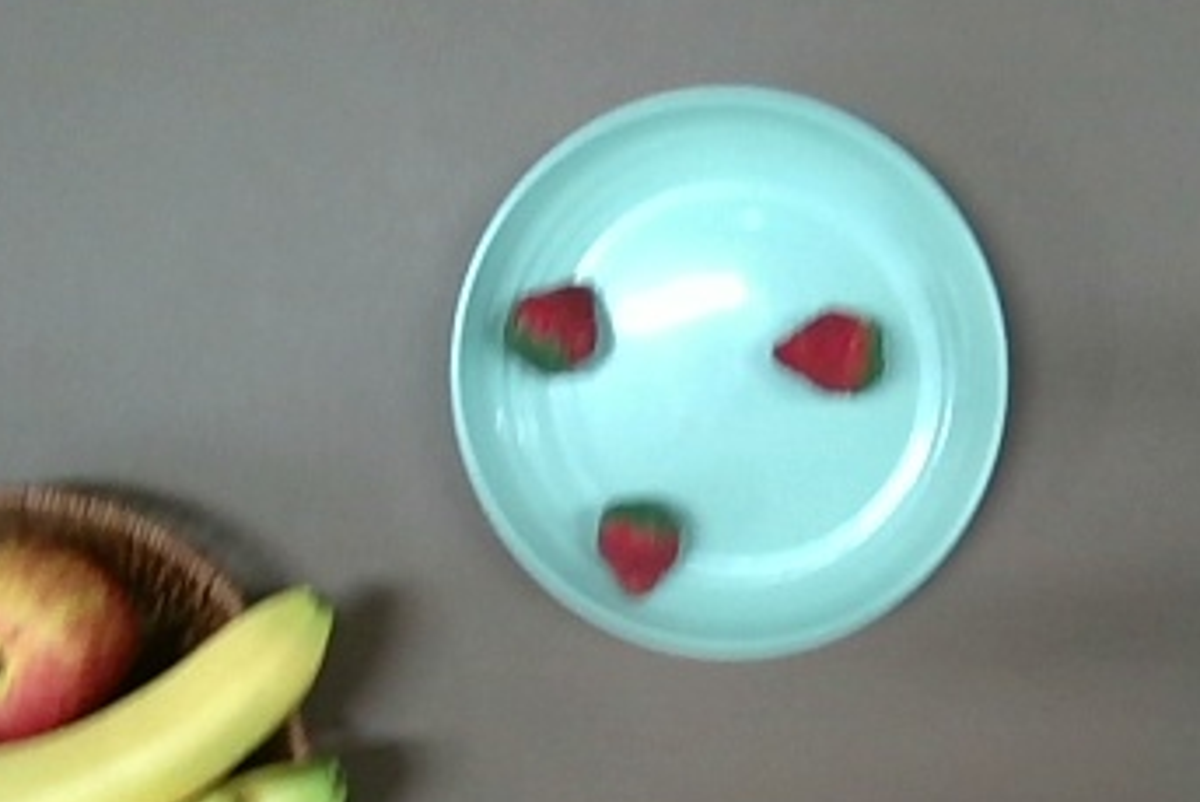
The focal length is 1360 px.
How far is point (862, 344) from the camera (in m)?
0.475
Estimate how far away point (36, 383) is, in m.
0.520
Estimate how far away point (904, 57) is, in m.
0.481
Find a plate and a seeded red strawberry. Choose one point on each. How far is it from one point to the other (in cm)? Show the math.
Plate: pixel (725, 215), depth: about 48.9 cm
Seeded red strawberry: pixel (834, 348), depth: about 47.4 cm
Offset across the image: about 6.4 cm
Depth offset = 48.9 - 47.4 = 1.5 cm
Distance = sqrt(offset across the image^2 + depth offset^2) = sqrt(6.4^2 + 1.5^2) = 6.6 cm
